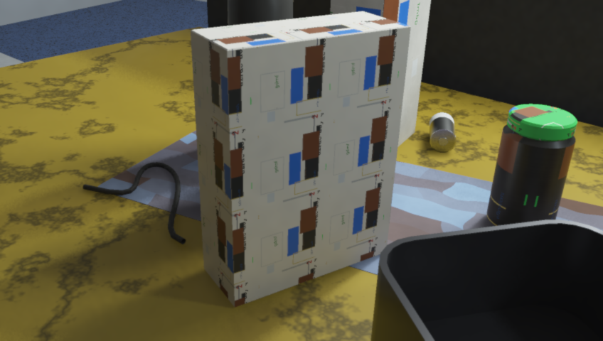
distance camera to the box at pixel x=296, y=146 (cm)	44.7
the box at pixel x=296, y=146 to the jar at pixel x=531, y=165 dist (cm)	23.9
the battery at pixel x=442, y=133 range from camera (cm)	75.2
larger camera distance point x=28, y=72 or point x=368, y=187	point x=28, y=72
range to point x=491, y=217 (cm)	59.8
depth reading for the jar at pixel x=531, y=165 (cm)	54.6
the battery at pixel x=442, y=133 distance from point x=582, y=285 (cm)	32.2
